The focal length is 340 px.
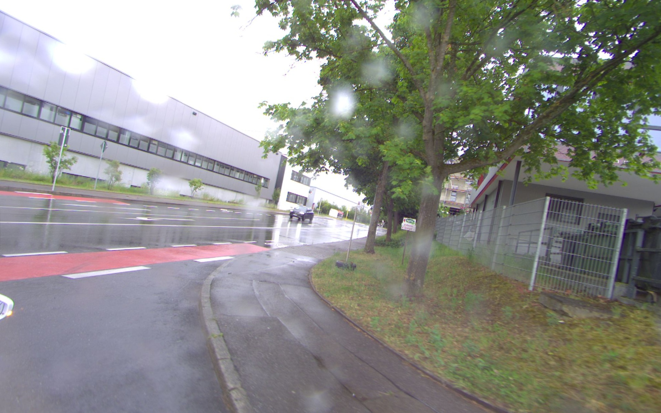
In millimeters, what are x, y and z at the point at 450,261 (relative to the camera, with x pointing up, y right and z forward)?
(-1326, 3562, 10248)

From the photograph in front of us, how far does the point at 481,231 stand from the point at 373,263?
3.49 meters

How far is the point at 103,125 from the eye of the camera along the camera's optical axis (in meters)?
32.7

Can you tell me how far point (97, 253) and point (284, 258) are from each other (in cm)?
479

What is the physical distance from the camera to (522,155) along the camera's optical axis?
776cm

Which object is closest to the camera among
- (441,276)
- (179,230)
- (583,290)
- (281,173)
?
(583,290)

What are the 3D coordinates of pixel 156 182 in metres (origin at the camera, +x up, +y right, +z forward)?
(2.71, -14.90, 28.83)

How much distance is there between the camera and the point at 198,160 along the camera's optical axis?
4072 centimetres

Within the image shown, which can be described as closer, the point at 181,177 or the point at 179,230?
the point at 179,230

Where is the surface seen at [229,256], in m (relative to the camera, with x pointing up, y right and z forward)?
(-1.15, -2.98, 9.91)

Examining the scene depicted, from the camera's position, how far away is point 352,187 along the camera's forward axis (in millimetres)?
16941

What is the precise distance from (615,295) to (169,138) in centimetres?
3728

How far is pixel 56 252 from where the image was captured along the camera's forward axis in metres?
6.77

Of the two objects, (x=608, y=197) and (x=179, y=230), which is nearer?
(x=179, y=230)

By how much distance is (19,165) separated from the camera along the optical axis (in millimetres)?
24277

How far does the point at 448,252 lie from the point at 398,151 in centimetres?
795

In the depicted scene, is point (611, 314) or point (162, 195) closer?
point (611, 314)

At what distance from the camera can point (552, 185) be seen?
16626 mm

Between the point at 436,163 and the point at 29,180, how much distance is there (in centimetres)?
2547

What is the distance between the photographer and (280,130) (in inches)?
278

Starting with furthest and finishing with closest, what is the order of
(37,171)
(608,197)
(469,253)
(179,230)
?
(37,171) → (608,197) → (179,230) → (469,253)

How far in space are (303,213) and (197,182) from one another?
41.5ft

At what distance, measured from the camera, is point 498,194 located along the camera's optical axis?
1794 cm
